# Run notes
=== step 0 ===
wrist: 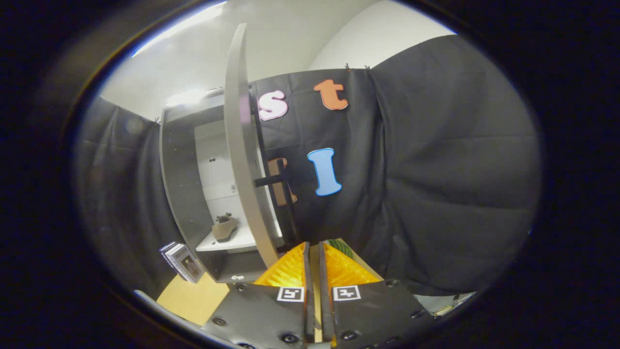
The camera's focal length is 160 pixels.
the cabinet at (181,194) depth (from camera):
0.423m
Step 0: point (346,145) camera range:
0.849m
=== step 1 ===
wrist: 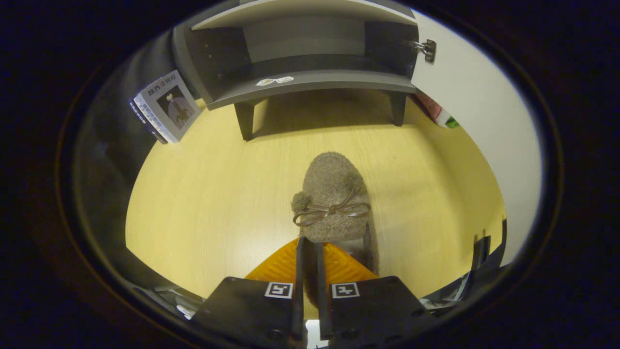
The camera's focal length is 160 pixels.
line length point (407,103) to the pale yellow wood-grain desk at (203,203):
0.561m
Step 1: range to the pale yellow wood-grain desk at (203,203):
0.232m
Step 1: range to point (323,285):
0.074m
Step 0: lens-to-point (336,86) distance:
0.800m
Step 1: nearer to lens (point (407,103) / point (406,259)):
Point (406,259)
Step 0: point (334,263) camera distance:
0.100m
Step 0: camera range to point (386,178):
0.858m
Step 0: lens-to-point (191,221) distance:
0.440m
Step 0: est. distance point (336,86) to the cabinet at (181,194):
1.017m
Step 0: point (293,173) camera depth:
0.870m
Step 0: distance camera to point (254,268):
0.547m
